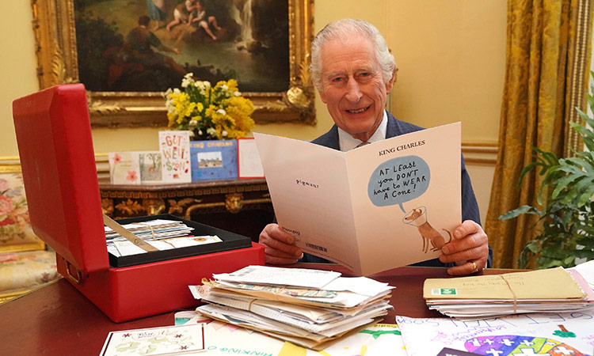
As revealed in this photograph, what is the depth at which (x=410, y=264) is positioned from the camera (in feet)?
4.46

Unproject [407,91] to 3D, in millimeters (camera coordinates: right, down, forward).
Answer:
(959, -753, 4277)

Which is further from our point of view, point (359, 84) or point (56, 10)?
point (56, 10)

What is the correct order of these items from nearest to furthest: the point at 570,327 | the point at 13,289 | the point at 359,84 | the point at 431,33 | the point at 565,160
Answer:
the point at 570,327 < the point at 359,84 < the point at 565,160 < the point at 13,289 < the point at 431,33

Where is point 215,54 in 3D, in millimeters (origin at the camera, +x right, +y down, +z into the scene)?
(-624, -944, 3750)

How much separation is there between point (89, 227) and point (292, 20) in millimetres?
3431

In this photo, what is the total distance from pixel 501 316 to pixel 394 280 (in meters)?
0.33

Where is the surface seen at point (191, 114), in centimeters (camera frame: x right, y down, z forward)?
(-66, -40, 306)

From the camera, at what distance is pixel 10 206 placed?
3.13 metres

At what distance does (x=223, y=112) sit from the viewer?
306 cm

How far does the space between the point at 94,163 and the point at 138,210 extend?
2027mm

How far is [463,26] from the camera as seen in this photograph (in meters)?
3.60

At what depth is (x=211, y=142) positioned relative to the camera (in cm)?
304

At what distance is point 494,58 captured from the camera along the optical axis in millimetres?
3359

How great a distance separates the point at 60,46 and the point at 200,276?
2856mm

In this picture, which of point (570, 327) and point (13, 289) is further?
point (13, 289)

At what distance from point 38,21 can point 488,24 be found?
9.93ft

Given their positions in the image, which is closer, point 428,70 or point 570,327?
point 570,327

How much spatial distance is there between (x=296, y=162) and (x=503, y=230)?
2.35 meters

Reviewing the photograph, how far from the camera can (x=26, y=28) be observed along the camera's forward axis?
3.27 meters

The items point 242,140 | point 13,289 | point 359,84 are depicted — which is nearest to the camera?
point 359,84

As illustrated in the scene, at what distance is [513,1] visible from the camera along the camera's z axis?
120 inches

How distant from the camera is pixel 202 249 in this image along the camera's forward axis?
1.08m
